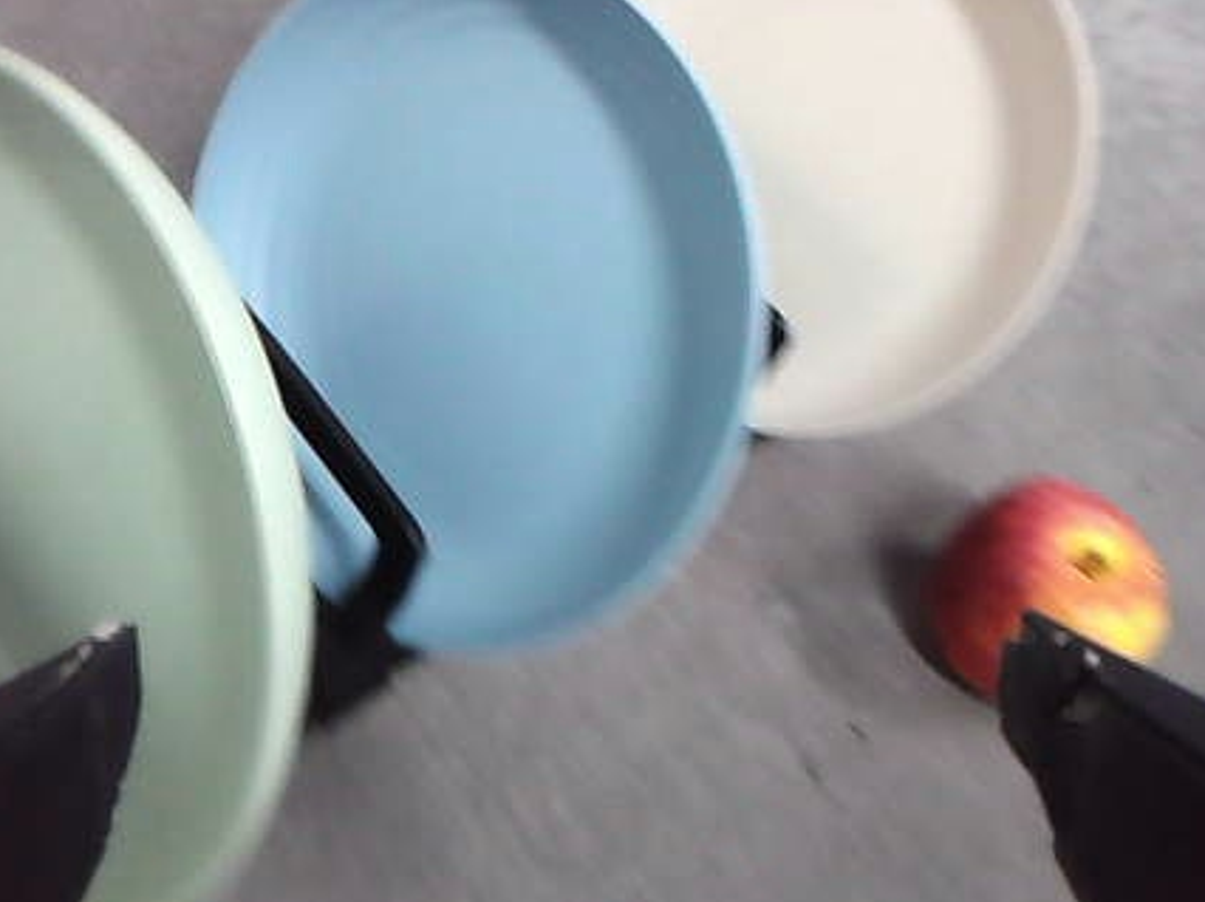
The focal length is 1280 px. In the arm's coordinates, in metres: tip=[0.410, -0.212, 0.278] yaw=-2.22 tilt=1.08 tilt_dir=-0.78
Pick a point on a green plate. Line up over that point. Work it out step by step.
Green plate: pixel (32, 408)
Going straight down, the gripper lands: below the picture
Offset right in the picture ~ -0.100 m
Offset up in the picture ~ 0.139 m
Picture right, in the arm's axes = (cos(yaw), sin(yaw)) = (cos(-2.22), sin(-2.22)) = (-0.605, -0.797)
Picture up, in the arm's axes = (-sin(yaw), cos(yaw)) = (0.797, -0.605)
Move = offset right * picture right + offset up * picture up = -0.100 * (-0.605, -0.797) + 0.139 * (0.797, -0.605) = (0.171, -0.004) m
New position = tip + move = (0.410, -0.212) + (0.171, -0.004) = (0.581, -0.216) m
Distance to move = sqrt(0.171**2 + (-0.004)**2) = 0.171 m
Lined up before moving (within 0.02 m)? 0.171 >= 0.02, so no
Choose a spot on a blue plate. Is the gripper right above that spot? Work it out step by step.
Blue plate: pixel (473, 190)
Going straight down, the gripper lands: below the picture
Offset right in the picture ~ 0.001 m
Offset up in the picture ~ 0.230 m
Picture right, in the arm's axes = (cos(yaw), sin(yaw)) = (cos(-2.22), sin(-2.22)) = (-0.605, -0.797)
Picture up, in the arm's axes = (-sin(yaw), cos(yaw)) = (0.797, -0.605)
Move = offset right * picture right + offset up * picture up = 0.001 * (-0.605, -0.797) + 0.230 * (0.797, -0.605) = (0.183, -0.140) m
New position = tip + move = (0.410, -0.212) + (0.183, -0.140) = (0.593, -0.352) m
Distance to move = sqrt(0.183**2 + (-0.140)**2) = 0.230 m
Lined up (within 0.02 m)? 0.230 >= 0.02, so no
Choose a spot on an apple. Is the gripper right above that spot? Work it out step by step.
Apple: pixel (1050, 549)
Going straight down, the gripper lands: below the picture
Offset right in the picture ~ 0.208 m
Offset up in the picture ~ 0.171 m
Picture right, in the arm's axes = (cos(yaw), sin(yaw)) = (cos(-2.22), sin(-2.22)) = (-0.605, -0.797)
Picture up, in the arm's axes = (-sin(yaw), cos(yaw)) = (0.797, -0.605)
Move = offset right * picture right + offset up * picture up = 0.208 * (-0.605, -0.797) + 0.171 * (0.797, -0.605) = (0.010, -0.269) m
New position = tip + move = (0.410, -0.212) + (0.010, -0.269) = (0.420, -0.481) m
Distance to move = sqrt(0.010**2 + (-0.269)**2) = 0.269 m
Lined up (within 0.02 m)? 0.269 >= 0.02, so no
